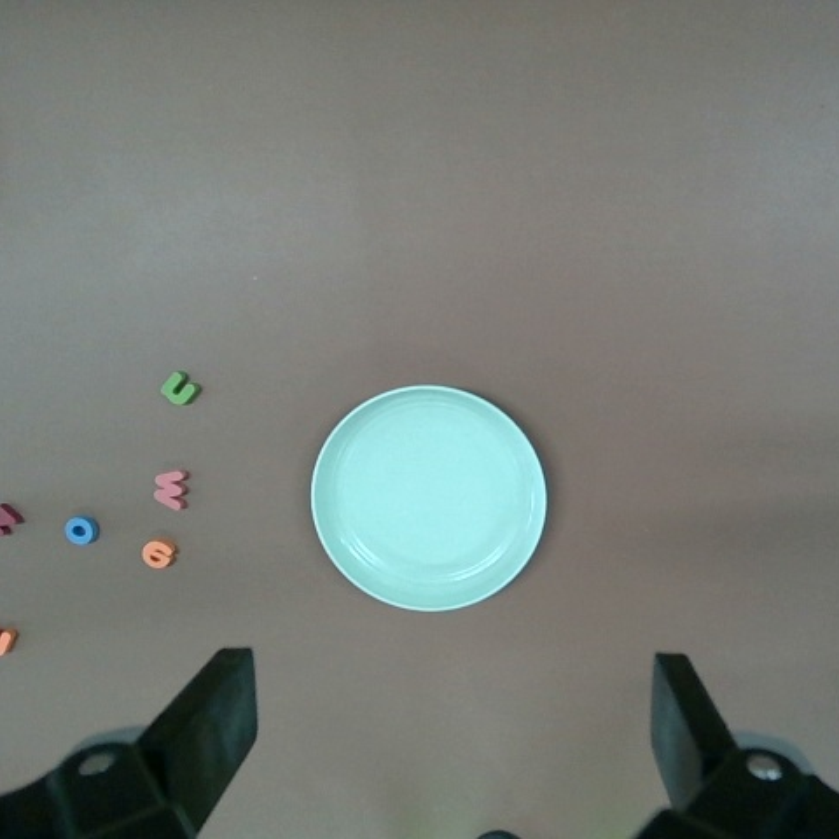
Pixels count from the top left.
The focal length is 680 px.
object width the blue plate located at (427,493): 19.9 cm.
